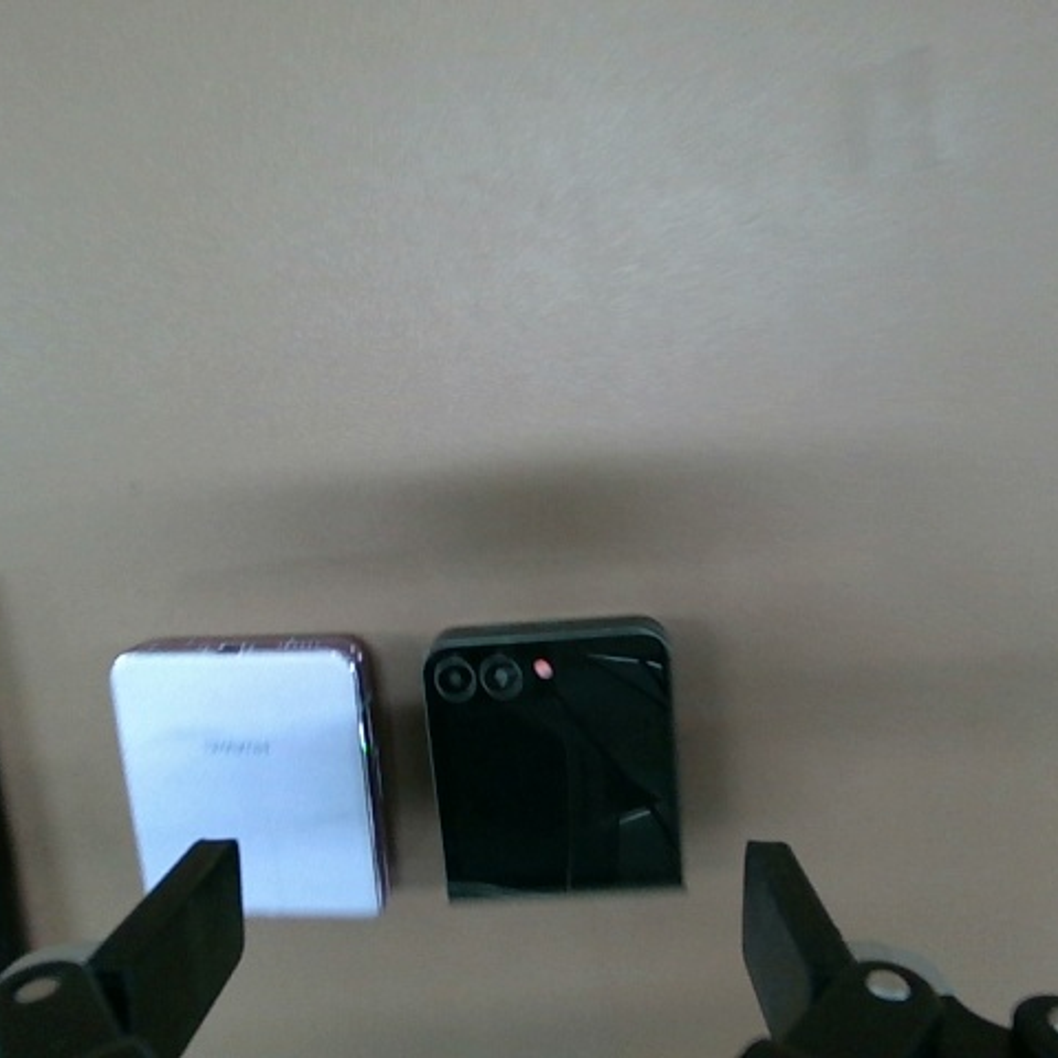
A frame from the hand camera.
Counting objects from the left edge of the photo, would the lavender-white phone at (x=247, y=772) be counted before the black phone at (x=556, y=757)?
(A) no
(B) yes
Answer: B
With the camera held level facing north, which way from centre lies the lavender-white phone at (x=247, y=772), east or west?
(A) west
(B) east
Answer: A
